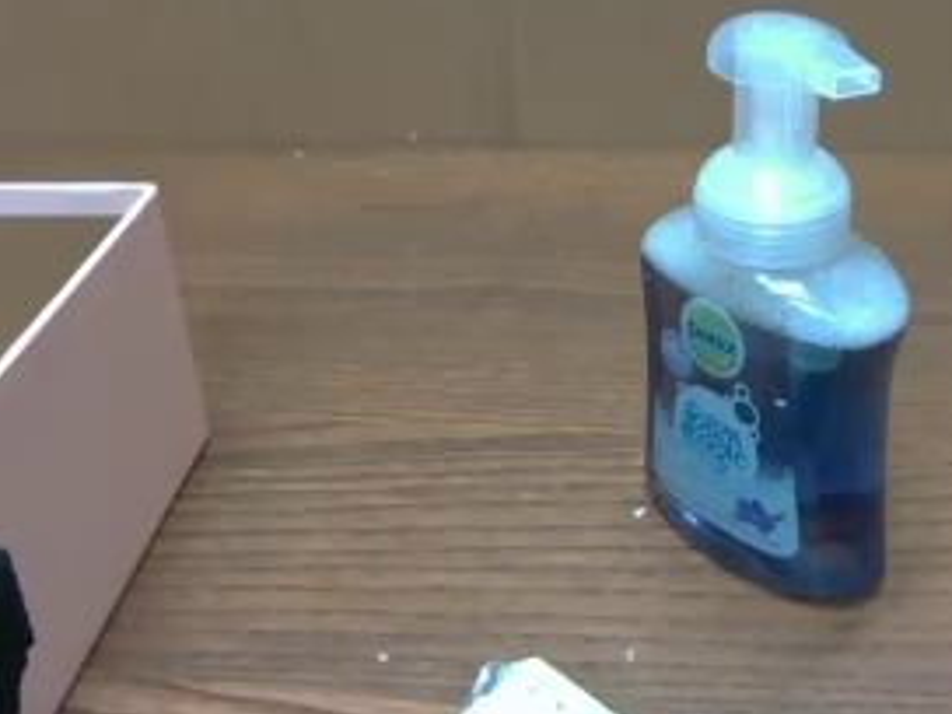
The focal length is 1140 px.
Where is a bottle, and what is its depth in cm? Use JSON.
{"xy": [771, 288], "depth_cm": 30.4}
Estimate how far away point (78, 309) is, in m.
0.315
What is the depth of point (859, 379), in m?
0.301
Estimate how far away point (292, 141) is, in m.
0.653
